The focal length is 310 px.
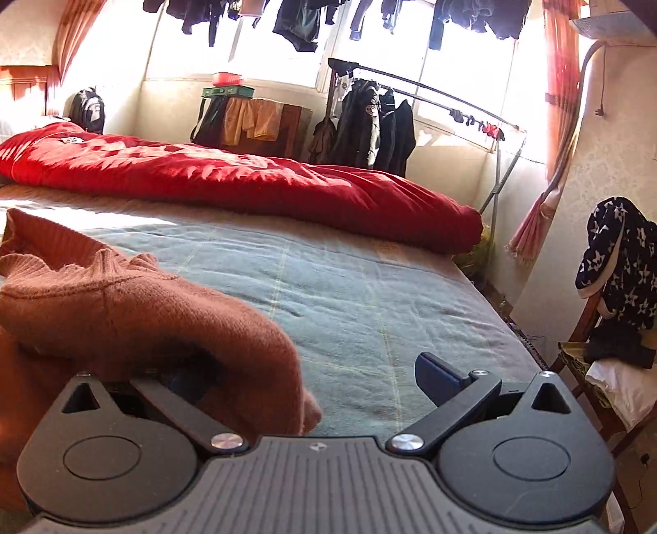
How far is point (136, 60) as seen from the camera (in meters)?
1.71

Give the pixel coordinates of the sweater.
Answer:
(123, 312)

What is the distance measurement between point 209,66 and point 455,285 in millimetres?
2521

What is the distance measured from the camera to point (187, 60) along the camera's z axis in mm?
1897

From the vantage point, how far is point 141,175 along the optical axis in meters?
0.68

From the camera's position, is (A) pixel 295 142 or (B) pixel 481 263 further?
(B) pixel 481 263

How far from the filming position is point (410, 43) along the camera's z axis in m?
1.87

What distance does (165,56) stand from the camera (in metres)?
1.86

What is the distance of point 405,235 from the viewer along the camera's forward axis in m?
0.80

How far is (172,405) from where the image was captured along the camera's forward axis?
0.222 feet

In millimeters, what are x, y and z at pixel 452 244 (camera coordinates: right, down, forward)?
(385, -111, 823)

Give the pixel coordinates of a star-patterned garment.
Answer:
(616,271)

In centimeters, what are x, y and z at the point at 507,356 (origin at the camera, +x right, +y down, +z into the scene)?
(31.9, 12.5, 43.8)

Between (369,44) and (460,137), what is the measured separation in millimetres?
1114

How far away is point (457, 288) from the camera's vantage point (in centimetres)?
64.9

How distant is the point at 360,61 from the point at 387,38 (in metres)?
0.33

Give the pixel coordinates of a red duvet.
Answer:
(246, 181)

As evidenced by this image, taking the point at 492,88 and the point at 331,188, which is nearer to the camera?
the point at 331,188

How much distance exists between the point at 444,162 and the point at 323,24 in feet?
5.03

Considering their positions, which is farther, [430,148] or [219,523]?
[430,148]
